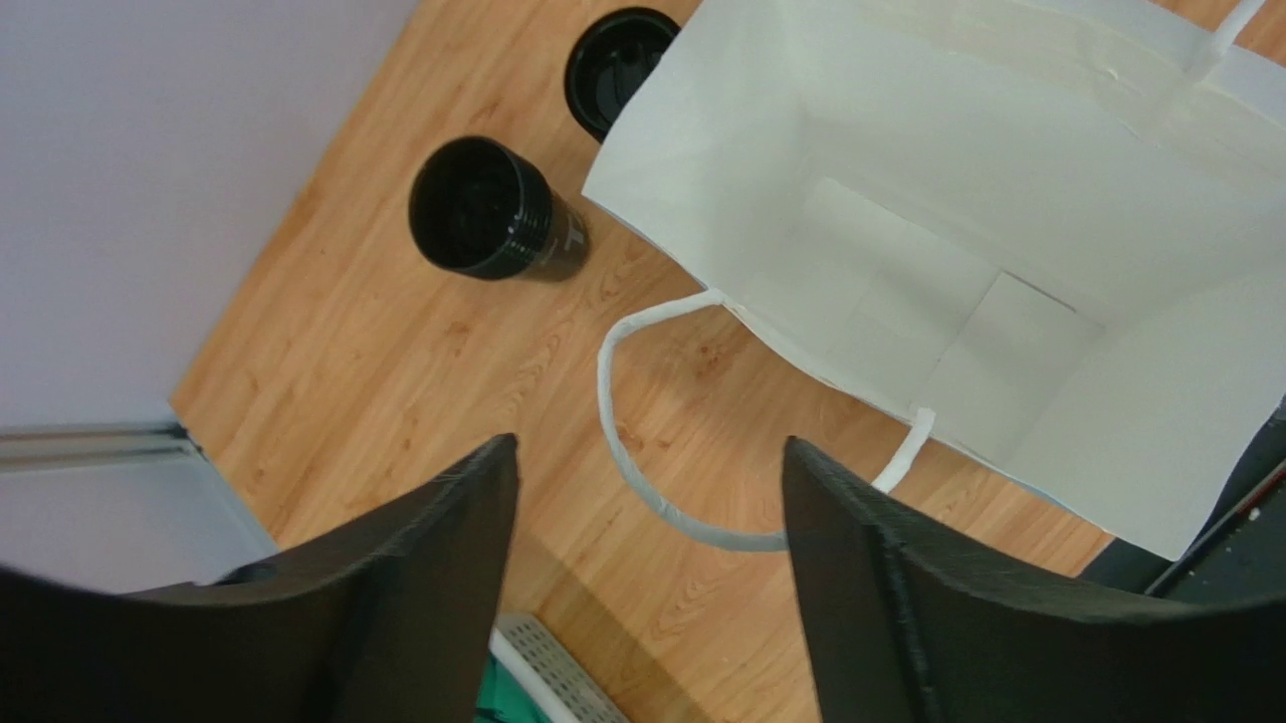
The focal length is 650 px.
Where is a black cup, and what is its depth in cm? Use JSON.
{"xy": [519, 224], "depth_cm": 40.9}
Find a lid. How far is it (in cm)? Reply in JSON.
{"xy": [623, 43], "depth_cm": 44.4}
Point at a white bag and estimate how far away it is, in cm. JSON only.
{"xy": [989, 132], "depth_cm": 27.9}
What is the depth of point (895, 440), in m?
0.45
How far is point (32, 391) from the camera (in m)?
0.58
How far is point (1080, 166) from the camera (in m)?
0.26
